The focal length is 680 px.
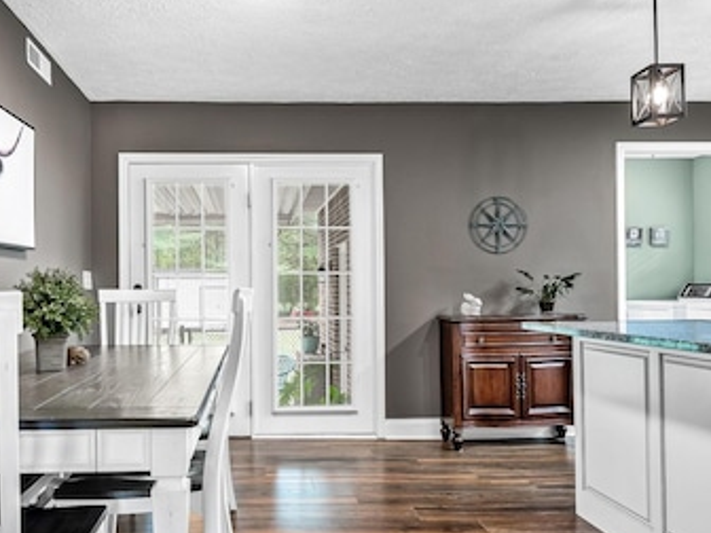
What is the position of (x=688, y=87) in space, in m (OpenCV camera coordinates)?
(2.20, -1.19, 4.94)

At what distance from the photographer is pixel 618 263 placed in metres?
5.16

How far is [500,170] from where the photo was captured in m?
5.08

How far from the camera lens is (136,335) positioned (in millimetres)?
3493

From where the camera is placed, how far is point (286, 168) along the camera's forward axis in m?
4.84

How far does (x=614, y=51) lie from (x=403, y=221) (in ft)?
5.39

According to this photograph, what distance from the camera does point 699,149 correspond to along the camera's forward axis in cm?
530

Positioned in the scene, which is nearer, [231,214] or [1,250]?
[1,250]

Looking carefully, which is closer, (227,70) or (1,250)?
(1,250)

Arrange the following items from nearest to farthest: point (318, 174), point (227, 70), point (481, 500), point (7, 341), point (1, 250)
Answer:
point (7, 341)
point (1, 250)
point (481, 500)
point (227, 70)
point (318, 174)

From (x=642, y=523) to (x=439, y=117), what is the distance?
10.3 ft

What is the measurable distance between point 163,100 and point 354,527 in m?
3.19

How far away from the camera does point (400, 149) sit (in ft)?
16.3

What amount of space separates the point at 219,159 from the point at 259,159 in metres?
0.28

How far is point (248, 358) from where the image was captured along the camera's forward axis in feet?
15.4

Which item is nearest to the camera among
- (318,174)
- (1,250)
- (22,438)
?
(22,438)

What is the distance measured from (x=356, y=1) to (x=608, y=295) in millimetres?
2992

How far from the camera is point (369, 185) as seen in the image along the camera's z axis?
194 inches

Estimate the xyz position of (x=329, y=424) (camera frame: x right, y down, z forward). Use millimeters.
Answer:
(-201, 1126, 4811)

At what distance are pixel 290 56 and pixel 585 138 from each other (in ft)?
7.80

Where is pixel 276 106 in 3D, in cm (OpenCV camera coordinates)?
(-58, -112, 483)

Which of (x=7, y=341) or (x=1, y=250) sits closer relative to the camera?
(x=7, y=341)

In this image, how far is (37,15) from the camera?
10.4 feet
